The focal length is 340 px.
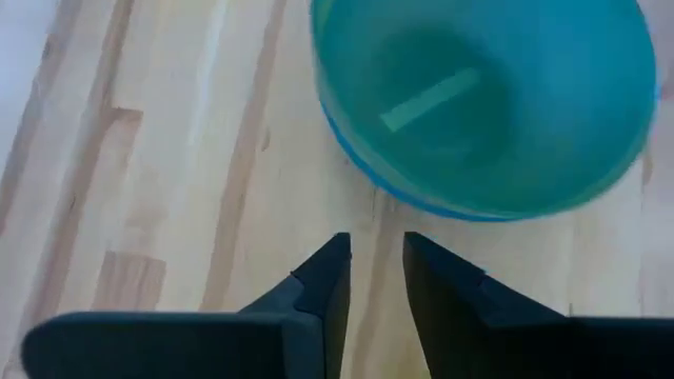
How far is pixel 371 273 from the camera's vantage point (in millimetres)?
225

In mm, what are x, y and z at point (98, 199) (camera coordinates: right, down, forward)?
(-170, 4, 237)

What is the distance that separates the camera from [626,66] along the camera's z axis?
0.172m

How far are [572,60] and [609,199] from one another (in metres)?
0.105

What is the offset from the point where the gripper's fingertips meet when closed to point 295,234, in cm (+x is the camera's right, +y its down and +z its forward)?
(-4.0, 0.9, 12.1)

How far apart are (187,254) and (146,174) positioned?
2.56 inches

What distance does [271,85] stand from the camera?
250 mm

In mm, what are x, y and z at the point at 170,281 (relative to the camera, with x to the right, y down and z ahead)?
(-114, 59, 227)

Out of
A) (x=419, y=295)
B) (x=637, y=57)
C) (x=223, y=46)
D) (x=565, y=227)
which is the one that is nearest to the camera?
(x=419, y=295)

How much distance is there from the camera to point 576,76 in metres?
0.186

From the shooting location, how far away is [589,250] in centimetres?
22.6

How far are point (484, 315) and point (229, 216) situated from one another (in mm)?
202

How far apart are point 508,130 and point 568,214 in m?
0.078

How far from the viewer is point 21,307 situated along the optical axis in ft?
0.739

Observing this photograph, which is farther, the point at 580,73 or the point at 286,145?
the point at 286,145

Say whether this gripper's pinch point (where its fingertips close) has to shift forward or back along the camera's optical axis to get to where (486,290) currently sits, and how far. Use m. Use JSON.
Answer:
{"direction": "back", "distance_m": 0.042}

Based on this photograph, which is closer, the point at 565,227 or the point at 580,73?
the point at 580,73

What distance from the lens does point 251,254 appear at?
229mm

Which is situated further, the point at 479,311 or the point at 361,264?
the point at 361,264

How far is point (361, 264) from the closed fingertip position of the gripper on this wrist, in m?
0.120

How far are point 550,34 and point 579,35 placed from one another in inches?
0.60

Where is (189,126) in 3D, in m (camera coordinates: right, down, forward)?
(-0.109, -0.048, 0.245)

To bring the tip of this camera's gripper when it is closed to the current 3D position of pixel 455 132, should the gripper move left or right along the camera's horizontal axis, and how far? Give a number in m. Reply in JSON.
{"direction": "right", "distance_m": 0.060}

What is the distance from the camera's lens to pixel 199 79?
251 millimetres

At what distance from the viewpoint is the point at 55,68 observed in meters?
0.255

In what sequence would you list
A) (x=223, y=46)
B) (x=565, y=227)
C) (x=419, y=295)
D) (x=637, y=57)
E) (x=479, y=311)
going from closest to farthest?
(x=479, y=311) < (x=419, y=295) < (x=637, y=57) < (x=565, y=227) < (x=223, y=46)

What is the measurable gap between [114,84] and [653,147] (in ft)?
1.286
